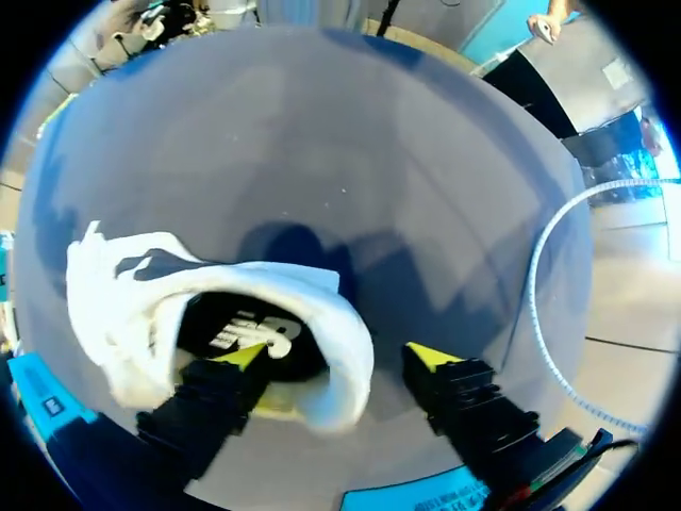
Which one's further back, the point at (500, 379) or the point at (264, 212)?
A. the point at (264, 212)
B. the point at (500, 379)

B

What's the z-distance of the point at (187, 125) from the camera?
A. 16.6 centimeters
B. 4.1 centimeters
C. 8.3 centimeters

A

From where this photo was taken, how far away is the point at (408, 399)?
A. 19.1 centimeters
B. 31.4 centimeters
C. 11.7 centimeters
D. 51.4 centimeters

A

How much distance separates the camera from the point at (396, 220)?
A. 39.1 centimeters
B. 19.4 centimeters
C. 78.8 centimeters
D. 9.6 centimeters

B

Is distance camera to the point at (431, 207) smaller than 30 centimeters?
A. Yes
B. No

A

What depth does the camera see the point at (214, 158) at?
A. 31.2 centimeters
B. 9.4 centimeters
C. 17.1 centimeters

C

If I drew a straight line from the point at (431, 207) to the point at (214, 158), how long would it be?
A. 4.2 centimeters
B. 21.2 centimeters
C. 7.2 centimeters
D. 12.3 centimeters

B

